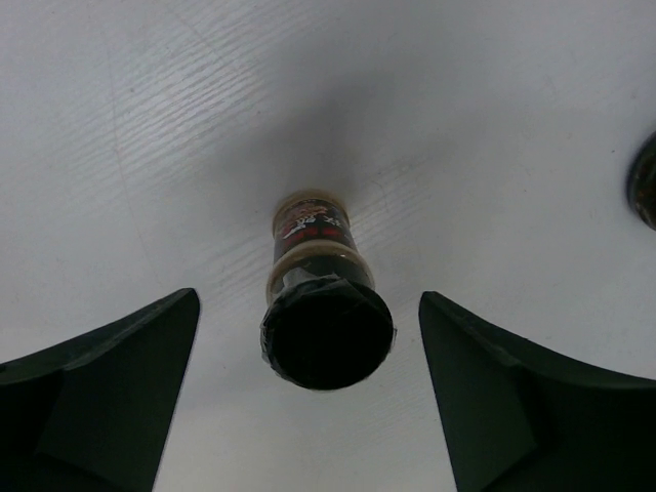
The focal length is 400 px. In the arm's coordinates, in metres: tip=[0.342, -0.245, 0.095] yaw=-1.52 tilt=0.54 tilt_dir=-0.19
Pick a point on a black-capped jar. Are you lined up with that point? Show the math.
Black-capped jar: pixel (313, 231)
Going straight down, the gripper lands at: (309, 298)
Gap right in the image ≈ 0.003 m
Gap up in the image ≈ 0.021 m
Image right, in the arm's axes = (cos(yaw), sin(yaw)) = (cos(-1.52), sin(-1.52)) = (0.051, -0.999)
Image up, in the arm's axes = (-sin(yaw), cos(yaw)) = (0.999, 0.051)
Move = gap right × image right + gap up × image up = 0.003 × (0.051, -0.999) + 0.021 × (0.999, 0.051) = (0.021, -0.002) m
Goal = tip + move = (0.342, -0.245) + (0.021, -0.002) = (0.363, -0.247) m
Length of the move = √(0.021² + (-0.002)²) = 0.021 m
Lined up (within 0.02 m)? 0.021 ≥ 0.02, so no
